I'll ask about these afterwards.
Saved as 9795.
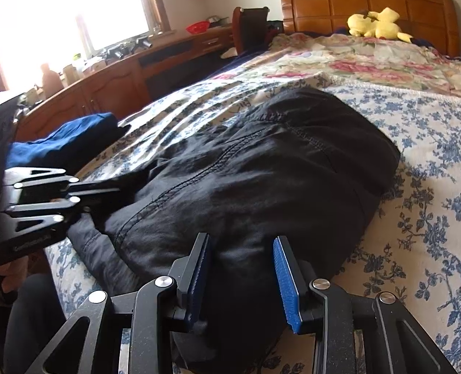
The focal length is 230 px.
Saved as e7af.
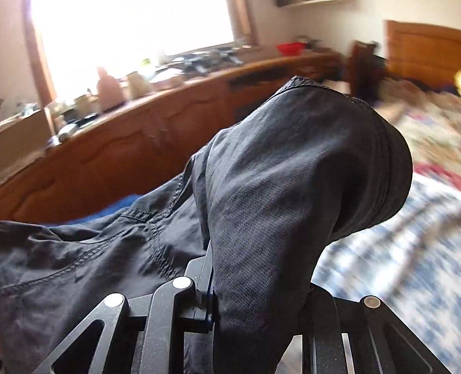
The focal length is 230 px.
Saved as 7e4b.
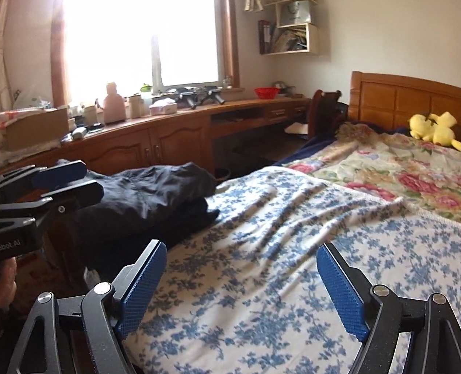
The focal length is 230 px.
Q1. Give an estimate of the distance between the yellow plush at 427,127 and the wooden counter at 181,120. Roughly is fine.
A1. 1.61 meters

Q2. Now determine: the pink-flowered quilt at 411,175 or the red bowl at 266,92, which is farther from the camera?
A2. The red bowl

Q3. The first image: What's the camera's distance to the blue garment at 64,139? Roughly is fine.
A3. 0.48 meters

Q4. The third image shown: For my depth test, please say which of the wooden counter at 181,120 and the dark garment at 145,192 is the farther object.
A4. The wooden counter

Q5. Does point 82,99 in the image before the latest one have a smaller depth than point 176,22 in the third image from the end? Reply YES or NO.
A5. YES

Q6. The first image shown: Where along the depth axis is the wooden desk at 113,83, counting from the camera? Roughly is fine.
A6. 1.02 meters

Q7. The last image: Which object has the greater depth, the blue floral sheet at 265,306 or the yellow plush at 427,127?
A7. The yellow plush

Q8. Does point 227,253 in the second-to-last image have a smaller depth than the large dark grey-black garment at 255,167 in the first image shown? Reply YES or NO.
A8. YES

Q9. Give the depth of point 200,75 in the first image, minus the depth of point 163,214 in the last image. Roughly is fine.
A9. 0.97 meters

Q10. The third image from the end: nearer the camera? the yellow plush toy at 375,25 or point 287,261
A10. Point 287,261

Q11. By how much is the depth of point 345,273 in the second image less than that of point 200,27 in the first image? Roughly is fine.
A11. 1.25 meters

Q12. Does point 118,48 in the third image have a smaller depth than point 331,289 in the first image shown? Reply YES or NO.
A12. NO

